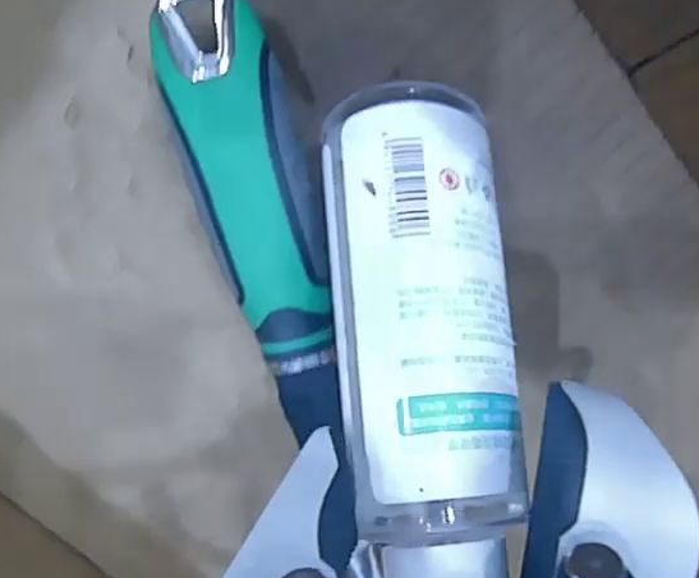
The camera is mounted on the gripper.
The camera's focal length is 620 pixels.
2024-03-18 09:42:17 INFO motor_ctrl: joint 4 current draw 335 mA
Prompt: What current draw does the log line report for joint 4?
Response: 335 mA

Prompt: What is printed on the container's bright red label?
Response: The label is white, not red.

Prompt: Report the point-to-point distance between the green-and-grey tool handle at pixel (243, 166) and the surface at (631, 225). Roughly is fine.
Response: Best guess: 4 in.

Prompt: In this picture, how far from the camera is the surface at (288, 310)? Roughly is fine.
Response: It's roughly 6 in from the lens.

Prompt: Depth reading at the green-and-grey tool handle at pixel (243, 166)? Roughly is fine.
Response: The depth is 6 in.

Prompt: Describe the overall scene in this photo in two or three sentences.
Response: A clear cylindrical container with a white printed label is in the middle, between two silver-and-dark gripper fingers at the bottom of the view. Beside it, on the left, is a tool-like object with a green and dark handle and a shiny metal end. They are seen against a plain brownish-grey surface, with darker brown areas at the corners.

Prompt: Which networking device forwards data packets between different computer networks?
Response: A router

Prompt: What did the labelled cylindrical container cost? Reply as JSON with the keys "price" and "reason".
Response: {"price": null, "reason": "The photo can't show what the container cost."}

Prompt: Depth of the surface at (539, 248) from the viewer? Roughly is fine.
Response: It's 7 in away.

